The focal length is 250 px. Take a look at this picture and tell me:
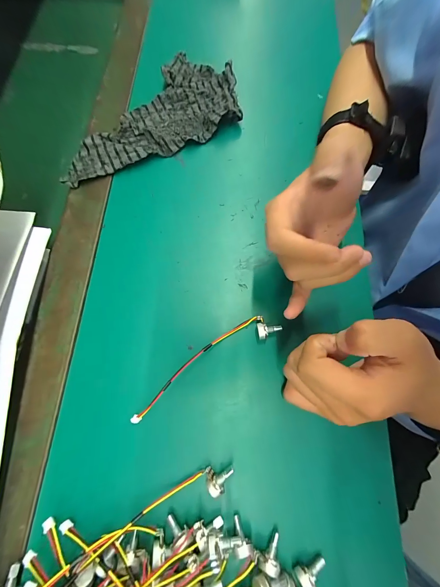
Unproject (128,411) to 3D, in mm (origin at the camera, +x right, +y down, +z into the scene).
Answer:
(-91, 117, 251)

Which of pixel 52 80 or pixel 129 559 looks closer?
pixel 129 559

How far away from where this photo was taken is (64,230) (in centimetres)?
29.1

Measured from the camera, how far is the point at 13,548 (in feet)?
0.656

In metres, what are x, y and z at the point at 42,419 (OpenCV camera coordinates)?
(-0.163, 0.116, 0.232)

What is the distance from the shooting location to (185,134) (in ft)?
1.058

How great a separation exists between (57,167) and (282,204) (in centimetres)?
74.0

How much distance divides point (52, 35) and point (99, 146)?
495 millimetres

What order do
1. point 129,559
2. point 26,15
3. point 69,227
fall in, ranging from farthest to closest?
point 26,15
point 69,227
point 129,559

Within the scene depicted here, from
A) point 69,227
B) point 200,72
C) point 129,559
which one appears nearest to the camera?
point 129,559

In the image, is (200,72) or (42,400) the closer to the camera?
(42,400)

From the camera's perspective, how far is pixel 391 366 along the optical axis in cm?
17.0

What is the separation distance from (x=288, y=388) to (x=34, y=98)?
70.4cm

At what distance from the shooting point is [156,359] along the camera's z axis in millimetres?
282

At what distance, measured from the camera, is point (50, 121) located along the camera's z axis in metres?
0.567

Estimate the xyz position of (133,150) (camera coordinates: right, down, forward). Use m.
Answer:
(-0.108, -0.179, 0.315)

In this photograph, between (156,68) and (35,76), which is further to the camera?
(156,68)

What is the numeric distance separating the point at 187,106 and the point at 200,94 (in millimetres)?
24

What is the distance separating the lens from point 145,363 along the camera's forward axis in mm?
279

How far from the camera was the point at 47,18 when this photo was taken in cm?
51.8

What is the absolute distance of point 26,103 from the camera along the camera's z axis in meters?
0.517

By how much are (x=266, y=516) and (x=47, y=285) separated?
1.011 ft

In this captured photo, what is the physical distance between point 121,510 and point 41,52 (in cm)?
64.5
